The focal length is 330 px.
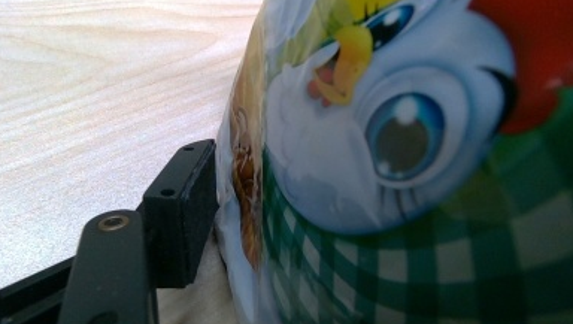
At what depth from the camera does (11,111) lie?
105 millimetres

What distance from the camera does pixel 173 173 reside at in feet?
0.256

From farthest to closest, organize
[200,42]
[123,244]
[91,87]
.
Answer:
1. [200,42]
2. [91,87]
3. [123,244]

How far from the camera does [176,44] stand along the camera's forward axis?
0.154 metres

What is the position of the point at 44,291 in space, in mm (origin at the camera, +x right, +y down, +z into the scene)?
(-47, 25, 61)

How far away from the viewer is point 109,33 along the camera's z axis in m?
0.141

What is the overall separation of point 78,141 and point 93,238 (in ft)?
0.200

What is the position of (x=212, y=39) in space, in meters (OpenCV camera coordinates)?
(-0.038, -0.063, 0.166)

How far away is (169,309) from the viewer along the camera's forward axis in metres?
0.091

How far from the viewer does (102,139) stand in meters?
0.112

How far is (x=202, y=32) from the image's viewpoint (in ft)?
0.544

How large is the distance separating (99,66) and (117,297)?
0.367ft

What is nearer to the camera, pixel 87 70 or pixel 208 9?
pixel 87 70

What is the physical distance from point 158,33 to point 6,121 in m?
0.076

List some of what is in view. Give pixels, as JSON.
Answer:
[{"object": "pouch", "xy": [409, 172]}]

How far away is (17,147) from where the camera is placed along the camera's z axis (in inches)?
3.92

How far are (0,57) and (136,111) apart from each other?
5.0 centimetres

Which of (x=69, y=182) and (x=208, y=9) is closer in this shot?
(x=69, y=182)
